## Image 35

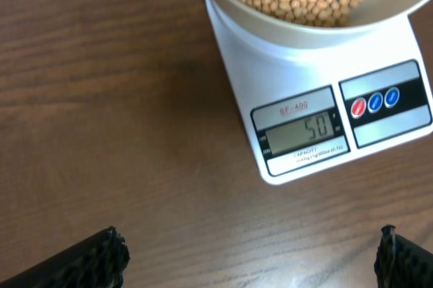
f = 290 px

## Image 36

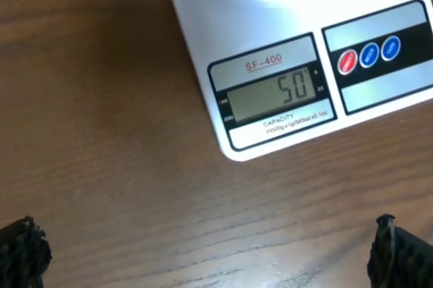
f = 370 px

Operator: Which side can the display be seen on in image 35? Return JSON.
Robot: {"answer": "right"}
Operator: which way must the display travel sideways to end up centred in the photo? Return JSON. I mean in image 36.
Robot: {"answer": "left"}
